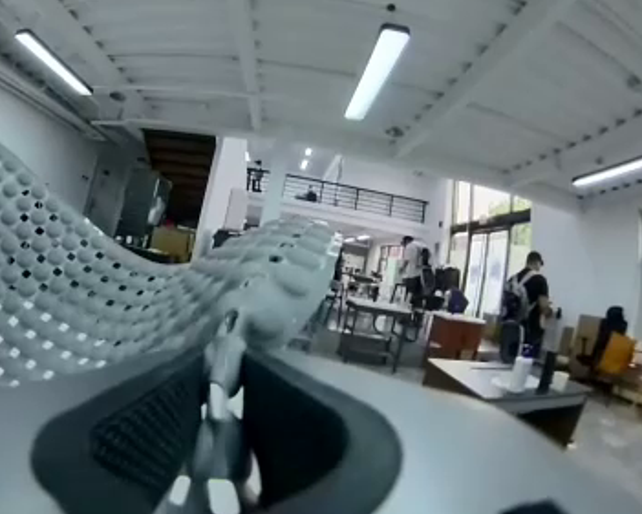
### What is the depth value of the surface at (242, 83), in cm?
I'd estimate 249.3 cm.

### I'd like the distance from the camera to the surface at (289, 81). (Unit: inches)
It's about 96.7 in away.

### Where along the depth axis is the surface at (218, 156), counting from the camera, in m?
The camera is 3.428 m from the surface at (218, 156).

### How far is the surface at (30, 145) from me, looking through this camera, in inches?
Maybe 86.3 in.

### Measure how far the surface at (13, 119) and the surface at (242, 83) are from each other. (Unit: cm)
Roughly 314.8 cm in a straight line.

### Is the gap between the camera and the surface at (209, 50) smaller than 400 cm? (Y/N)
Y.

